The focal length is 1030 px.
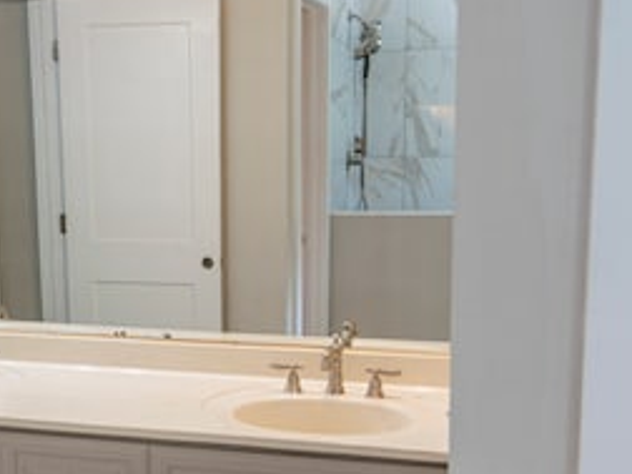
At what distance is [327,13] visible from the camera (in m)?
2.57

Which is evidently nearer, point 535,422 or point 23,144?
point 535,422

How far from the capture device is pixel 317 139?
2.62 meters

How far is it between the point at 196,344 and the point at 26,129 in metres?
0.76

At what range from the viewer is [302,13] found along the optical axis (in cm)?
259

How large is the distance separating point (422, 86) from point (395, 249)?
39 centimetres

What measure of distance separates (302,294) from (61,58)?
902 millimetres

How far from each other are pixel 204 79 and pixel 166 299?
1.91ft

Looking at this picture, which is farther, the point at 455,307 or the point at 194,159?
the point at 194,159

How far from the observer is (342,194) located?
8.57 feet

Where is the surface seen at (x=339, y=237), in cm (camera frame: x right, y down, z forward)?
(5, 0, 260)

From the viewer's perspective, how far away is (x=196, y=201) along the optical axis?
8.89 ft

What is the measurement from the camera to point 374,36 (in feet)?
8.36

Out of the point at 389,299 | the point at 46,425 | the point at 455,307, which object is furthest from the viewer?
the point at 389,299

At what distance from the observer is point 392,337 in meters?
2.57

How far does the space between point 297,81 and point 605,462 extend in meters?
1.73

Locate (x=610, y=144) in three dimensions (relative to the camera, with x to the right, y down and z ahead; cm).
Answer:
(26, -8, 99)

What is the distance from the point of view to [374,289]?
2584 millimetres

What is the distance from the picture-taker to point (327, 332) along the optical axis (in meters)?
2.60

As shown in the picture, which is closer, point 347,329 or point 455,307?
point 455,307

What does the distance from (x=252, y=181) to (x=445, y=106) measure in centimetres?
51

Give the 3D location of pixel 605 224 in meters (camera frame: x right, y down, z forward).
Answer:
(0.26, -0.01, 0.99)

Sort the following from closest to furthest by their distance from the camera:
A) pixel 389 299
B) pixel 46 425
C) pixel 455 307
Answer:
1. pixel 455 307
2. pixel 46 425
3. pixel 389 299
